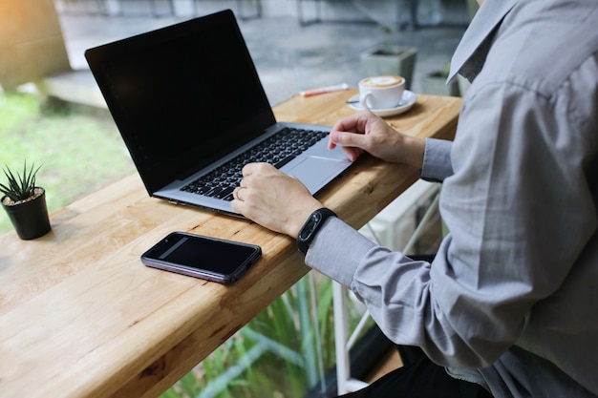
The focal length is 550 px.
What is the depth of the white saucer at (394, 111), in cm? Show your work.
Opposite edges: (348, 106), (416, 100)
Real size across the view: about 15.9 cm
Size in pixels = sqrt((416 - 348)^2 + (106 - 100)^2) = 68 px
Depth = focal length * real size / size in pixels = 550 * 15.9 / 68 = 128.6 cm
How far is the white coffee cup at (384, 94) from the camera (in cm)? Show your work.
Opposite edges: (358, 89), (404, 89)
Real size across the view: about 10.6 cm
Size in pixels = 404 - 358 = 46 px
Depth = focal length * real size / size in pixels = 550 * 10.6 / 46 = 126.7 cm
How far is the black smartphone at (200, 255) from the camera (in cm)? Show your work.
Opposite edges: (149, 248), (251, 267)
Real size across the view: about 14.3 cm
Size in pixels = sqrt((251 - 149)^2 + (267 - 248)^2) = 104 px
Depth = focal length * real size / size in pixels = 550 * 14.3 / 104 = 75.6 cm
